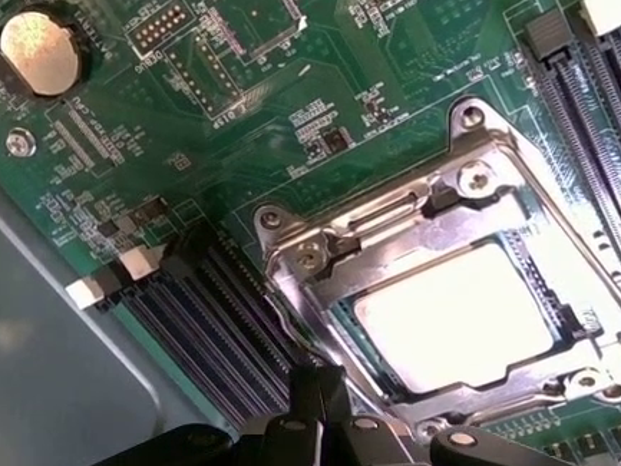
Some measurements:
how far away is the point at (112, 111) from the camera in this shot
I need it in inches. I'd estimate 5.5 inches.
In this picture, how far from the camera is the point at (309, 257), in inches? 5.9 inches from the camera.
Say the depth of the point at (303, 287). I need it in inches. The point at (303, 287) sits about 6.1 inches away.
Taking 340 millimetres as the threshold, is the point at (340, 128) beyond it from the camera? no
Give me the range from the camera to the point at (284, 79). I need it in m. About 0.132 metres from the camera.
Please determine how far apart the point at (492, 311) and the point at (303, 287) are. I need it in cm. I get 5.0 centimetres.
